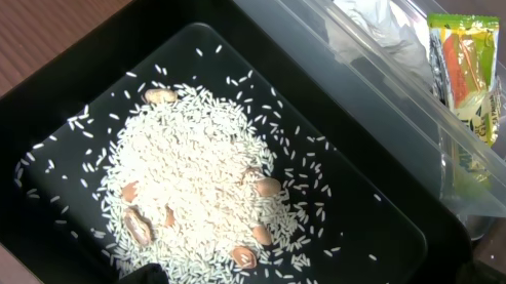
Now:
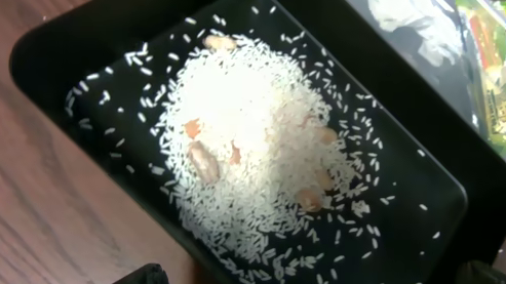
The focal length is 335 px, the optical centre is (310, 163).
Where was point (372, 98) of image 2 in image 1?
[324, 140]
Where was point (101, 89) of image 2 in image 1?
[46, 158]
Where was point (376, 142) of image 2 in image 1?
[324, 189]
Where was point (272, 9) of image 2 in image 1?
[218, 49]
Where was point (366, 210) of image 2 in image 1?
[307, 264]
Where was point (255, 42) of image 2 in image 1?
[197, 90]
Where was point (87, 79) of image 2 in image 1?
[33, 149]
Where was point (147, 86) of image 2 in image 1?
[88, 151]
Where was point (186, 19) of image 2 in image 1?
[126, 74]
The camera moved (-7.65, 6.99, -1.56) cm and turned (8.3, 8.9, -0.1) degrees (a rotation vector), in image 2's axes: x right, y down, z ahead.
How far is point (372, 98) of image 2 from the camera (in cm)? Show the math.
In image 1: (324, 140)
Lens distortion: small
Without the rotation = (324, 140) rotated by (-8.3, -8.9, 0.1) degrees = (272, 189)
Disparity in x = 272 − 372 = -100 px
Pixels from centre = 272 − 310 = -38 px
Depth = (focal length × move right − pixels from centre × move ahead) / disparity = (335 × (-7.65) − (-38) × (-1.56)) / (-100) = (-2562.75 − 59.28) / (-100) = -2622.03 / (-100) = 26.2 cm
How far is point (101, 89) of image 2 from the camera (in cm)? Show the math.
In image 1: (46, 158)
Lens distortion: small
Without the rotation = (46, 158) rotated by (-8.3, -8.9, 0.1) degrees = (-54, 209)
Disparity in x = -54 − 101 = -155 px
Pixels from centre = -54 − 310 = -364 px
Depth = (focal length × move right − pixels from centre × move ahead) / disparity = (335 × (-7.65) − (-364) × (-1.56)) / (-155) = (-2562.75 − 567.84) / (-155) = -3130.59 / (-155) = 20.2 cm
